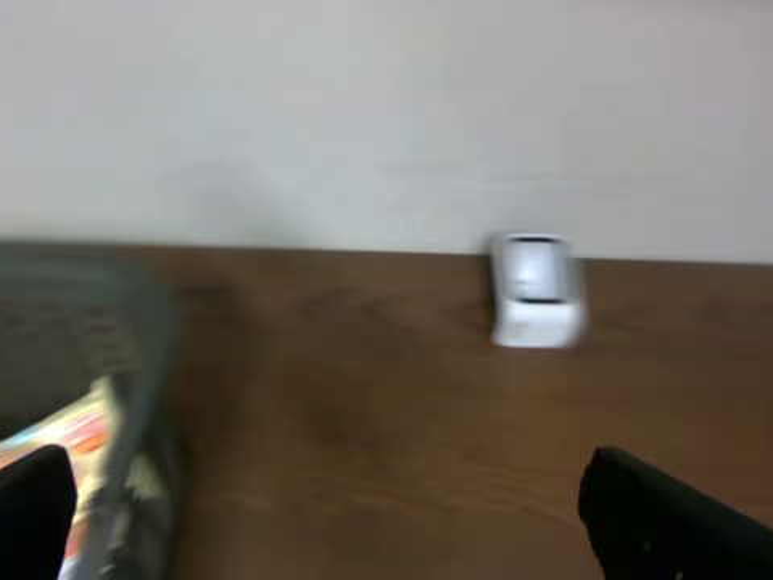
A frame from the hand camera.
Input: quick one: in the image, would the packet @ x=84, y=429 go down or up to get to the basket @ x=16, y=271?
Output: up
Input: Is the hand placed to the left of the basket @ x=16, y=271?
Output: nope
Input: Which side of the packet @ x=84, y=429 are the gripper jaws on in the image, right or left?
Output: right
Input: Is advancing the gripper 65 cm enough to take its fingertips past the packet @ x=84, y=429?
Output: yep
